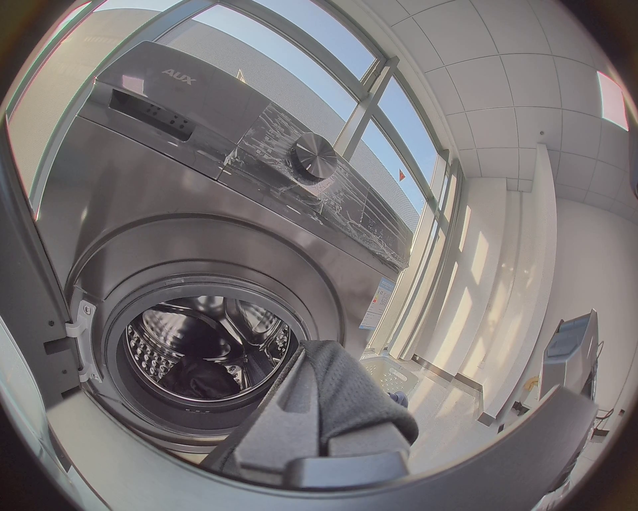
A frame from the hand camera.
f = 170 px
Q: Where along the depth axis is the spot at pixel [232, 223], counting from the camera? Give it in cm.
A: about 17.2 centimeters
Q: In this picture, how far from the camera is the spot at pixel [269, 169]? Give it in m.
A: about 0.168 meters
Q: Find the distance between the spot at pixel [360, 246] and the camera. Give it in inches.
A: about 10.5 inches
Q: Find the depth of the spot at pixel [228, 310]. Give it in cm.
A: about 45.2 centimeters
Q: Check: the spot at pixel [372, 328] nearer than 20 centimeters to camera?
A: no
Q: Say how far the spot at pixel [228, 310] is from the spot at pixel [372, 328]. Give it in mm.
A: about 393 millimeters
